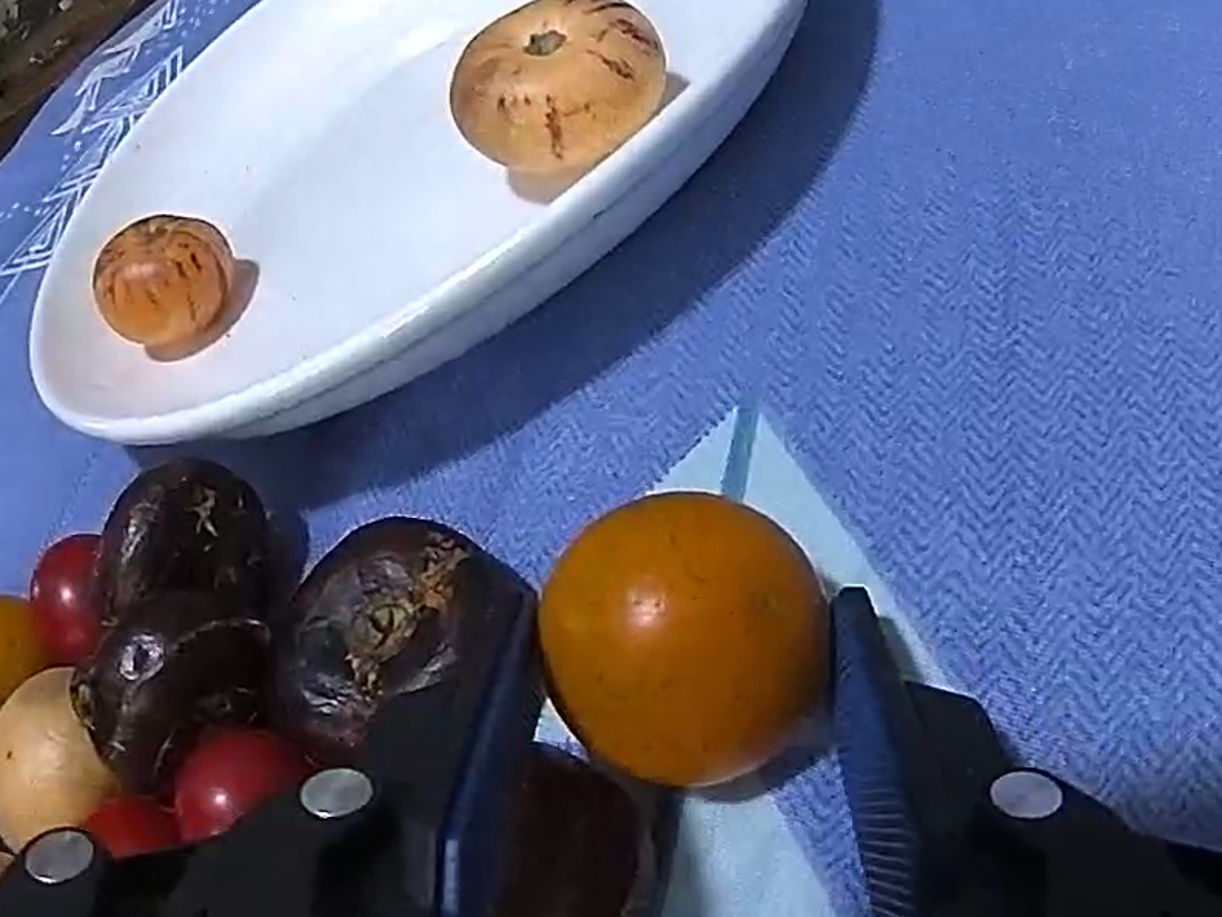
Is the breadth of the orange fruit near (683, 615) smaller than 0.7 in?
No
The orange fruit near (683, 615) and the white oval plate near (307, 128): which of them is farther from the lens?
The white oval plate
